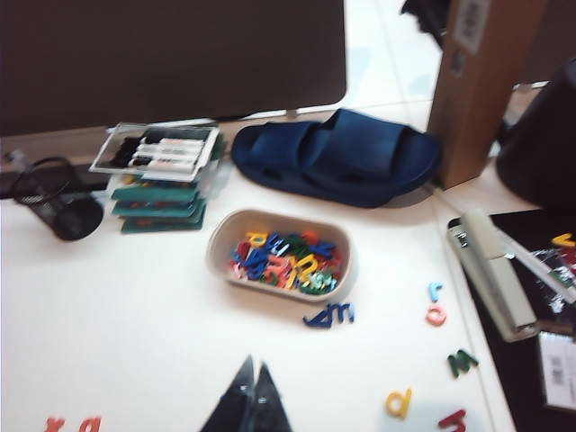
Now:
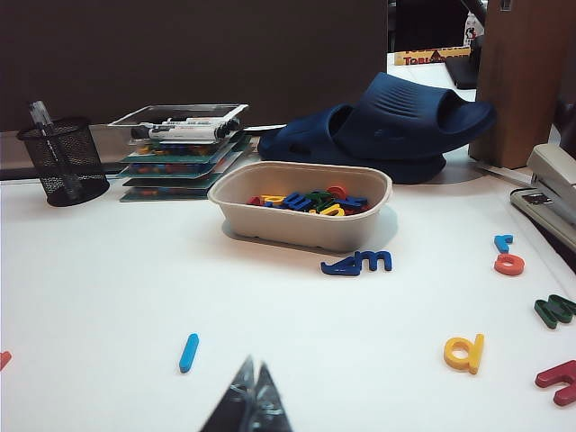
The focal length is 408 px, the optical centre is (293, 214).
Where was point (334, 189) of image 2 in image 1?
[308, 236]
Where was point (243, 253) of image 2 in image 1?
[241, 304]
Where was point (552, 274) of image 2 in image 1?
[464, 324]
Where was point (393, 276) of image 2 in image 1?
[355, 328]
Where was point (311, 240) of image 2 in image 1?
[294, 297]
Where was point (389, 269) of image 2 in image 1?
[352, 321]
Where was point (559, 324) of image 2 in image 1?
[460, 374]
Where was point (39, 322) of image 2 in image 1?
[105, 387]
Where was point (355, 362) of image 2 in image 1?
[331, 414]
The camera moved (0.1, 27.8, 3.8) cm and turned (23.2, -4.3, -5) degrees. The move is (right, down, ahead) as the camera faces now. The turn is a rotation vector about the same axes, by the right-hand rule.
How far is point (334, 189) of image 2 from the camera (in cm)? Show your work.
In image 1: (308, 236)
Lens distortion: small
Without the rotation = (308, 236) rotated by (-23.2, 4.3, 5) degrees = (333, 419)
Shift in y = 419 - 189 = 230 px
Pixels from centre = 419 - 214 = 205 px
Depth = (focal length * move down - pixels from centre * move ahead) / shift = (408 * 27.8 - 205 * 3.8) / 230 = (11342.4 - 779) / 230 = 10563.4 / 230 = 45.9 cm
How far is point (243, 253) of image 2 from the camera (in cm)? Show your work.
In image 1: (241, 304)
Lens distortion: small
Without the rotation = (241, 304) rotated by (-23.2, 4.3, 5) degrees = (248, 500)
Shift in y = 500 - 253 = 247 px
Pixels from centre = 500 - 214 = 286 px
Depth = (focal length * move down - pixels from centre * move ahead) / shift = (408 * 27.8 - 286 * 3.8) / 247 = (11342.4 - 1086.8) / 247 = 10255.6 / 247 = 41.5 cm
